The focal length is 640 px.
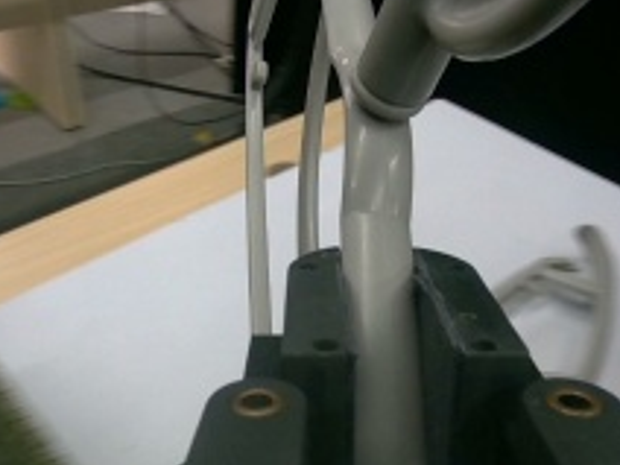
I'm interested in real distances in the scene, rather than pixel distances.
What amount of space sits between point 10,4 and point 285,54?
0.665 metres

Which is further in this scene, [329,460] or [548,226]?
[548,226]

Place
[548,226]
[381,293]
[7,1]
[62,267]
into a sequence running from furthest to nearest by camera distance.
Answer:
[7,1]
[548,226]
[62,267]
[381,293]

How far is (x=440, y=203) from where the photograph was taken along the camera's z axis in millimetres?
612

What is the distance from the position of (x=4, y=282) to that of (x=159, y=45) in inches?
75.33

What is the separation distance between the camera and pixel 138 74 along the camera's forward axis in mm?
2102

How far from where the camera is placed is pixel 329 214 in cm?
58.6

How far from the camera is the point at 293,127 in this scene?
733 mm

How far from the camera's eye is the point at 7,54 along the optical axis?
187.5 cm

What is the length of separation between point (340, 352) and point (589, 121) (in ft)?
3.895

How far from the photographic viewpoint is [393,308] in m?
0.097

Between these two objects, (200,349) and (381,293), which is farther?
(200,349)

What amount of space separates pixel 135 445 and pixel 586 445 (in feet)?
1.205

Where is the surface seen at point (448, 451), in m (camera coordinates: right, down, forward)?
(0.017, 0.027, 0.077)

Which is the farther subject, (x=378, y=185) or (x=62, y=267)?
(x=62, y=267)

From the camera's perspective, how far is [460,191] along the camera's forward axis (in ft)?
2.065

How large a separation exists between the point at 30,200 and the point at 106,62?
2.417ft

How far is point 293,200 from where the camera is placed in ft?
1.951

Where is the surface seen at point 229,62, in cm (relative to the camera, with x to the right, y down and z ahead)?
(-26.7, -56.5, 215.0)

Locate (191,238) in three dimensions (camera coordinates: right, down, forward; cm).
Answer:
(-10.0, 0.5, 54.0)

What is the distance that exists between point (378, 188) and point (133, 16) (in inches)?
99.69

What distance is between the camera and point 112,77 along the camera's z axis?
2104 mm

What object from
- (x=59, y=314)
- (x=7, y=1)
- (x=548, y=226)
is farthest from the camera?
(x=7, y=1)
